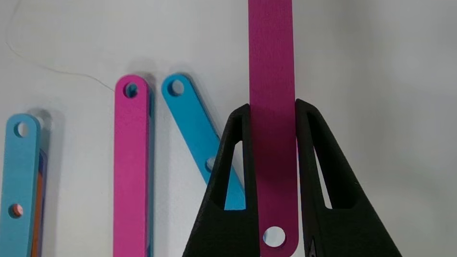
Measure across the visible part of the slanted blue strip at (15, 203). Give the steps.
Actual span ≈ 2.1 cm
Edges: (1, 202), (35, 205)
Apparent span = √((35 − 1)² + (205 − 202)²) = 34 px
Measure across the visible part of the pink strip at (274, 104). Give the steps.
Actual span ≈ 1.8 cm
Edges: (250, 106), (294, 104)
Apparent span = √((294 − 250)² + (106 − 104)²) = 44 px
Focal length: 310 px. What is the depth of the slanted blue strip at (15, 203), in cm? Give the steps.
Depth = focal length × actual span ÷ apparent span = 310 × 2.1 ÷ 34 = 19.1 cm
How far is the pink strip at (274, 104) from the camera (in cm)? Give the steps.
Depth = focal length × actual span ÷ apparent span = 310 × 1.8 ÷ 44 = 12.7 cm
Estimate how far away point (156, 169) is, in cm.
19.3
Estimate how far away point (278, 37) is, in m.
0.13
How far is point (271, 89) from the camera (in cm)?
12.7
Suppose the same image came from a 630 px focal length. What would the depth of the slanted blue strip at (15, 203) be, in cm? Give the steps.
Depth = focal length × actual span ÷ apparent span = 630 × 2.1 ÷ 34 = 38.9 cm
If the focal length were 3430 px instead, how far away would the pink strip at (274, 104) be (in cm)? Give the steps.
Depth = focal length × actual span ÷ apparent span = 3430 × 1.8 ÷ 44 = 140.3 cm
